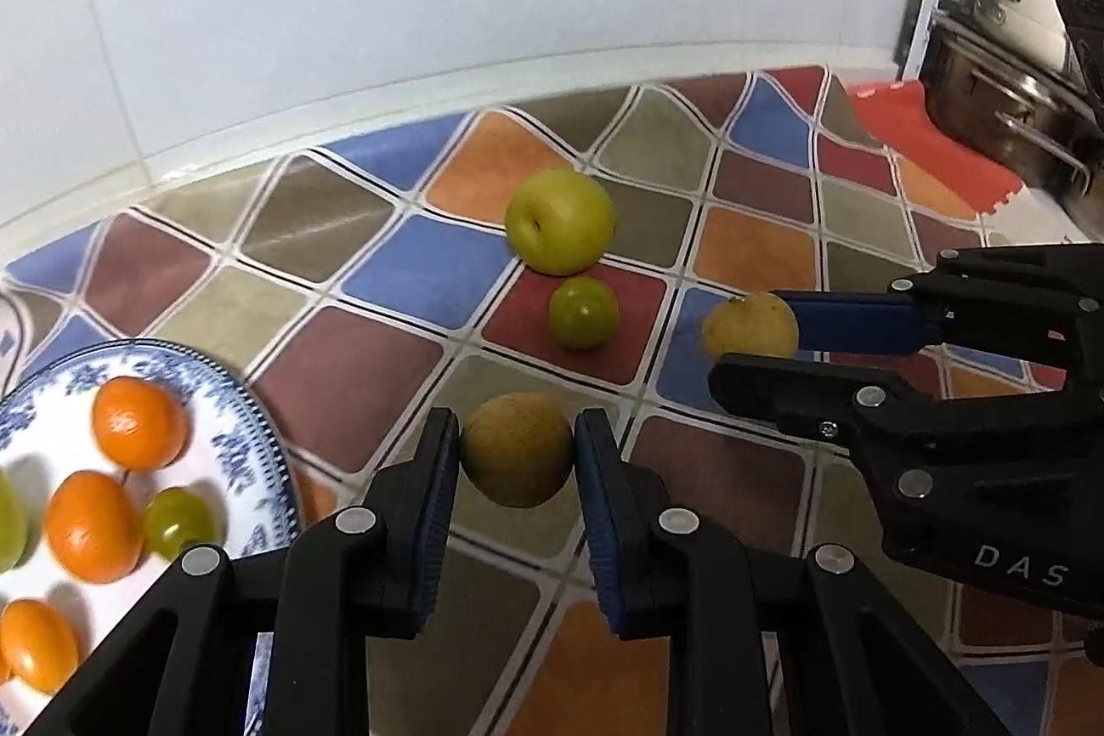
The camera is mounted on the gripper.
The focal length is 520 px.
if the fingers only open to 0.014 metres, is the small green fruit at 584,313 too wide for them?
Yep
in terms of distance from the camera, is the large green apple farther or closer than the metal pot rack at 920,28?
Closer
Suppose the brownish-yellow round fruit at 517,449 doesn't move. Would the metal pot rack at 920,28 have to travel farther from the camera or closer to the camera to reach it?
Closer
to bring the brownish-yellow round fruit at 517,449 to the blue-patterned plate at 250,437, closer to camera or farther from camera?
Farther
